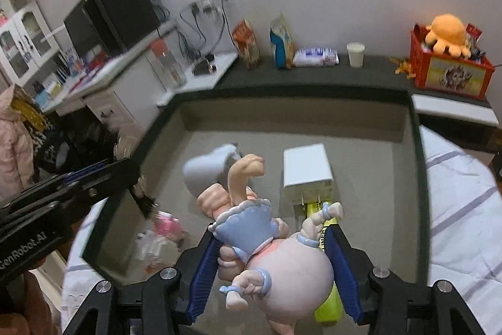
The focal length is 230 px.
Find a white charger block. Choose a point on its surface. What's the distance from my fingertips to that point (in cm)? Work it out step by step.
Where the fingertips would meet: pixel (274, 235), depth: about 12.9 cm
White charger block: pixel (307, 169), depth: about 18.4 cm
Ahead = object depth - fingertip depth = 18.4 - 12.9 = 5.5 cm
Right of the fingertips: about 2.7 cm
Down from the fingertips: about -3.9 cm
Distance = sqrt(ahead^2 + right^2 + down^2) = sqrt(5.5^2 + 2.7^2 + (-3.9)^2) = 7.3 cm
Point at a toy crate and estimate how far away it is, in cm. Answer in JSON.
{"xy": [446, 73], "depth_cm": 59.8}
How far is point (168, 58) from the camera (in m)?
0.87
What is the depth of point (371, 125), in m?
0.22
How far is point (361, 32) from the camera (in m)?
0.81
